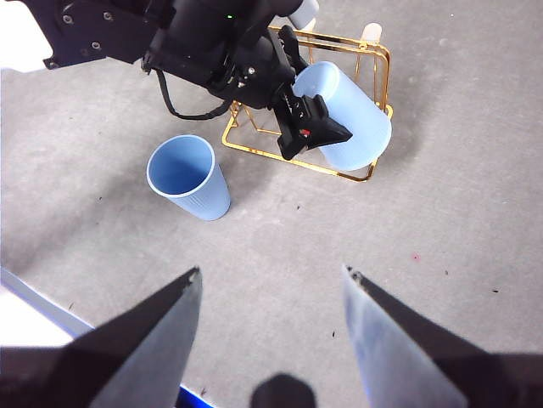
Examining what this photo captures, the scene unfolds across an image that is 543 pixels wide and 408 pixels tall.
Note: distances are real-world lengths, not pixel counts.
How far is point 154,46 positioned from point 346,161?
8.55 inches

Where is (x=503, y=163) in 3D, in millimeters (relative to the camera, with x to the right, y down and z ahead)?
(285, -49, 487)

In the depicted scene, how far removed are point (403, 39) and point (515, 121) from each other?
20.8cm

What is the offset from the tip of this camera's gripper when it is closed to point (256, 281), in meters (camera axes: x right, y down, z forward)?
(-0.028, 0.070, 0.359)

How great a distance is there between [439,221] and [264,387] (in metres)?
0.280

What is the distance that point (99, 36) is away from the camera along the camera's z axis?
0.862ft

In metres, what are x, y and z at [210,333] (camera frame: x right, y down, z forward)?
(-0.082, 0.159, 0.465)

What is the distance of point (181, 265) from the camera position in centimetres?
50.8

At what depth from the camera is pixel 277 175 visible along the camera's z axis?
21.21 inches

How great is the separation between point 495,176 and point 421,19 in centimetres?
29.0

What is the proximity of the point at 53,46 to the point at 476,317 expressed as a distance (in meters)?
0.465

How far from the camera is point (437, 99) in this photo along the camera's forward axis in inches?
21.37

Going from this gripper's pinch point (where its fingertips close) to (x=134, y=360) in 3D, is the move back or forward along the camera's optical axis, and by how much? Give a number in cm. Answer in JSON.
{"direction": "back", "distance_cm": 4.4}

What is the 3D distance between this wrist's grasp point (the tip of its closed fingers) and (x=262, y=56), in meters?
0.235

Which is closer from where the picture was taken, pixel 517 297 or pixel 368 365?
pixel 368 365

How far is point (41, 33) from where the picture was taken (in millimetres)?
253

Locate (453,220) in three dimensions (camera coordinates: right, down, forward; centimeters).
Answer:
(21.4, 2.2, 46.9)

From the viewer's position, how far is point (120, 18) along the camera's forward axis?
0.254m

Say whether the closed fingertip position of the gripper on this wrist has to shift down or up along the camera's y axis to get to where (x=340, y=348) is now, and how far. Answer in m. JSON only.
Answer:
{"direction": "down", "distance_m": 0.135}

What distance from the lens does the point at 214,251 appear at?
1.667ft

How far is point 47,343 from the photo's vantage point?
495mm

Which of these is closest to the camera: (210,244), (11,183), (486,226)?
(486,226)

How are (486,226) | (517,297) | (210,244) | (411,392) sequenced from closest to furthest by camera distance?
(411,392) → (517,297) → (486,226) → (210,244)

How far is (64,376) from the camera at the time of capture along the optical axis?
56mm

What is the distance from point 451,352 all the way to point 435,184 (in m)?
0.447

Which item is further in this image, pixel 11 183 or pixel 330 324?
pixel 11 183

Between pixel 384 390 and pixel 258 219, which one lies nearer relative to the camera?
pixel 384 390
